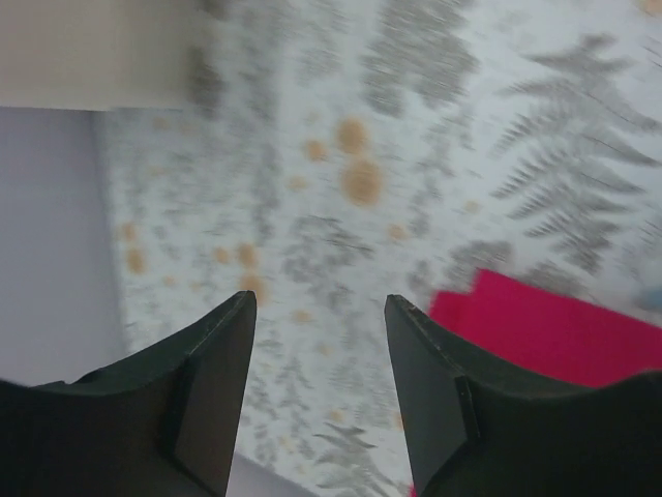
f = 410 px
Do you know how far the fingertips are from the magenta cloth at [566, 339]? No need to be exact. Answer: Around 24 centimetres, I'd say.
